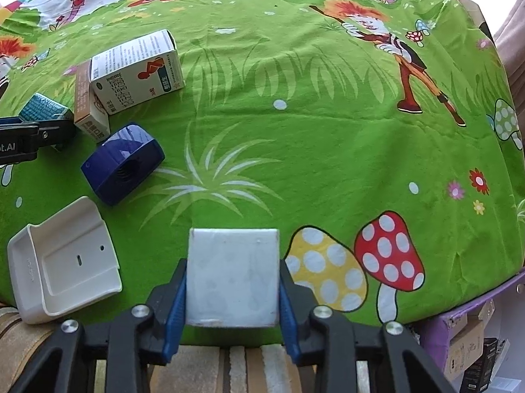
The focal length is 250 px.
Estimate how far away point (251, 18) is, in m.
0.230
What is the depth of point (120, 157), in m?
0.132
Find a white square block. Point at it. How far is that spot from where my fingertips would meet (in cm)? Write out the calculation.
Where the fingertips would meet: at (235, 268), depth ≈ 12.9 cm
White square block: at (232, 277), depth ≈ 10.0 cm
Ahead = object depth − fingertip depth = 10.0 − 12.9 = -2.9 cm
Right of the fingertips ≈ -0.1 cm
Down from the fingertips ≈ -0.4 cm
Straight-line distance = √(ahead² + right² + down²) = √((-2.9)² + (-0.1)² + (-0.4)²) = 2.9 cm
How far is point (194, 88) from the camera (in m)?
0.182
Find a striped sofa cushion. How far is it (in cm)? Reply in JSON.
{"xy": [229, 383], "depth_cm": 8.7}
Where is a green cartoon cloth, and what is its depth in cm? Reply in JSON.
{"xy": [309, 132], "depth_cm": 16.5}
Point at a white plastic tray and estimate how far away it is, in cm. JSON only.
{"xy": [63, 261], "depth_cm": 13.4}
